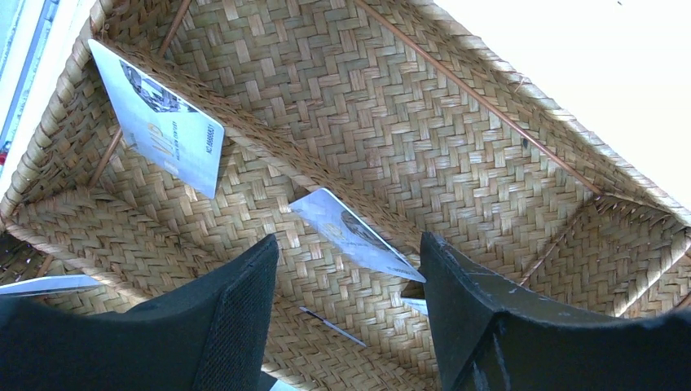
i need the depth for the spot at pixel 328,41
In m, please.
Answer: Maybe 0.202m.
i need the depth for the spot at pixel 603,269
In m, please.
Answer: Maybe 0.195m.
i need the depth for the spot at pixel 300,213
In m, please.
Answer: Maybe 0.213m.
